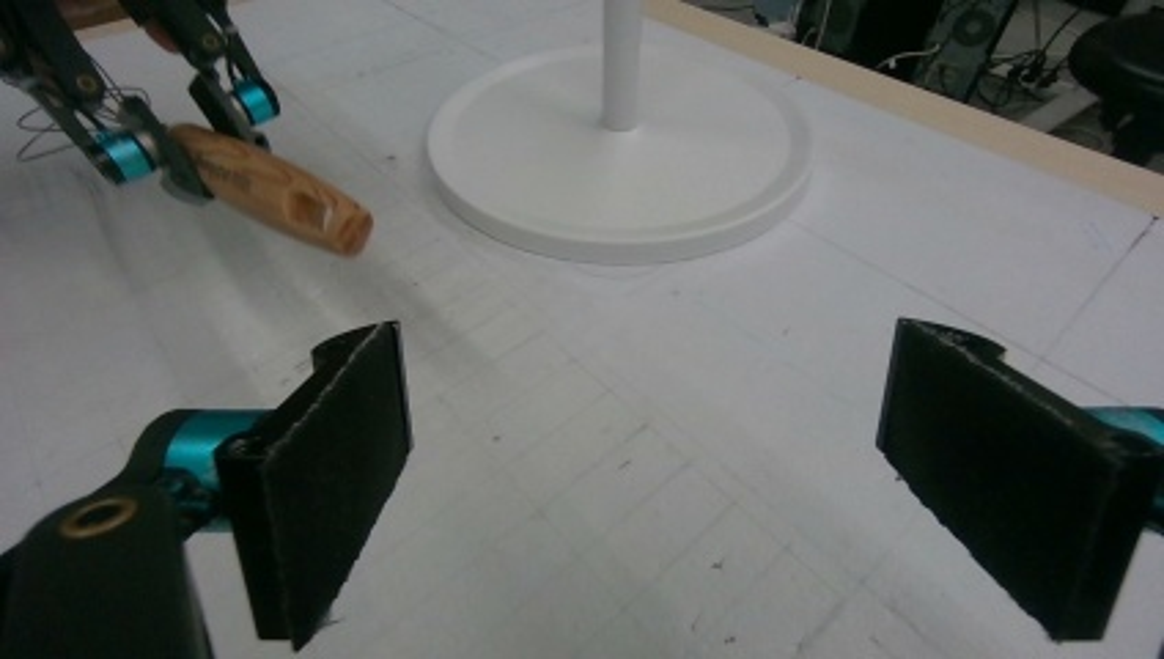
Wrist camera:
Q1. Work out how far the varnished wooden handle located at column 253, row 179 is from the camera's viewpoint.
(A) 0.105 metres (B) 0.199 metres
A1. (B)

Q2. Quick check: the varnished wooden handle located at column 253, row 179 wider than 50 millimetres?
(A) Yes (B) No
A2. (B)

